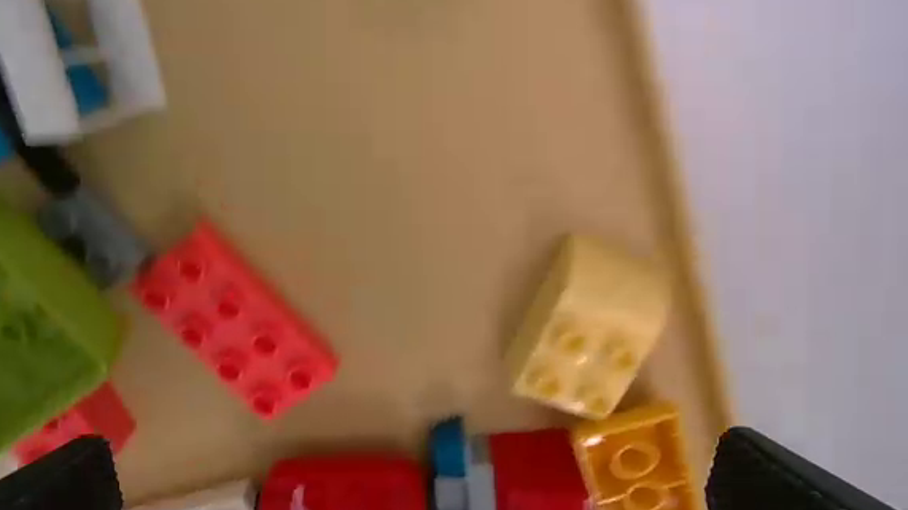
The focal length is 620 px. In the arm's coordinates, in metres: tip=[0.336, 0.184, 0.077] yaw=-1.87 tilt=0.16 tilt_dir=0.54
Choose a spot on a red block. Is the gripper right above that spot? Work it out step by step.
Red block: pixel (236, 318)
Going straight down, the gripper lands at: (454, 238)
Gap right in the picture ≈ -0.067 m
Gap up in the picture ≈ -0.024 m
Picture right, in the arm's axes = (cos(yaw), sin(yaw)) = (cos(-1.87), sin(-1.87)) = (-0.295, -0.956)
Picture up, in the arm's axes = (-sin(yaw), cos(yaw)) = (0.956, -0.295)
Move = gap right * picture right + gap up * picture up = -0.067 * (-0.295, -0.956) + (-0.024) * (0.956, -0.295) = (-0.003, 0.071) m
Goal = tip + move = (0.336, 0.184) + (-0.003, 0.071) = (0.333, 0.255) m
Distance to move = sqrt((-0.003)^2 + 0.071^2) = 0.071 m
Lined up (within 0.02 m)? 0.071 >= 0.02, so no
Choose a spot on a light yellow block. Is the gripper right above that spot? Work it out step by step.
Light yellow block: pixel (589, 328)
Going straight down, the gripper lands at: (454, 238)
Gap right in the picture ≈ 0.039 m
Gap up in the picture ≈ -0.019 m
Picture right, in the arm's axes = (cos(yaw), sin(yaw)) = (cos(-1.87), sin(-1.87)) = (-0.295, -0.956)
Picture up, in the arm's axes = (-sin(yaw), cos(yaw)) = (0.956, -0.295)
Move = gap right * picture right + gap up * picture up = 0.039 * (-0.295, -0.956) + (-0.019) * (0.956, -0.295) = (-0.030, -0.032) m
Goal = tip + move = (0.336, 0.184) + (-0.030, -0.032) = (0.306, 0.152) m
Distance to move = sqrt((-0.030)^2 + (-0.032)^2) = 0.044 m
Lined up (within 0.02 m)? 0.044 >= 0.02, so no
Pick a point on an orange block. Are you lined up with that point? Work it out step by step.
Orange block: pixel (640, 488)
Going straight down, the gripper lands at: (454, 238)
Gap right in the picture ≈ 0.062 m
Gap up in the picture ≈ -0.080 m
Picture right, in the arm's axes = (cos(yaw), sin(yaw)) = (cos(-1.87), sin(-1.87)) = (-0.295, -0.956)
Picture up, in the arm's axes = (-sin(yaw), cos(yaw)) = (0.956, -0.295)
Move = gap right * picture right + gap up * picture up = 0.062 * (-0.295, -0.956) + (-0.080) * (0.956, -0.295) = (-0.095, -0.036) m
Goal = tip + move = (0.336, 0.184) + (-0.095, -0.036) = (0.241, 0.148) m
Distance to move = sqrt((-0.095)^2 + (-0.036)^2) = 0.102 m
Lined up (within 0.02 m)? 0.102 >= 0.02, so no
